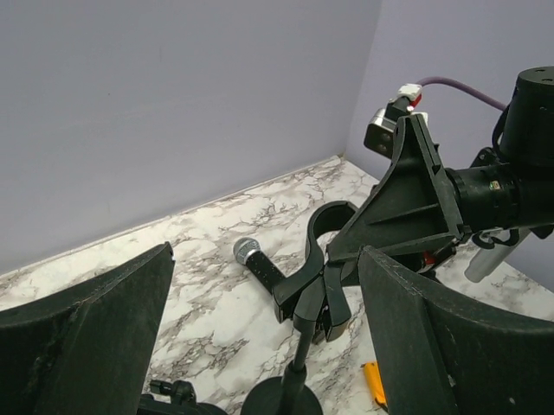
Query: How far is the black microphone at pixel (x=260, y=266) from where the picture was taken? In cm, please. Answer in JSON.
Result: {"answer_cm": 59.5}
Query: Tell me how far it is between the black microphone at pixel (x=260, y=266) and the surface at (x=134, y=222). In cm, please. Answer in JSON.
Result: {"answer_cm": 28.7}
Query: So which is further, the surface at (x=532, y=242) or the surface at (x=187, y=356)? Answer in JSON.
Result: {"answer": "surface at (x=532, y=242)"}
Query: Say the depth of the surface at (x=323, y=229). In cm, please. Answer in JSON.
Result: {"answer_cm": 27.7}
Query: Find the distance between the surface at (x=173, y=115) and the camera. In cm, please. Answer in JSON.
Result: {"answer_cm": 61.5}
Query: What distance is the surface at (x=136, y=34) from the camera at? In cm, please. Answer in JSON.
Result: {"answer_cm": 50.4}
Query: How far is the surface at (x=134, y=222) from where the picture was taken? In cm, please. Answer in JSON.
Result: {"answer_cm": 68.8}
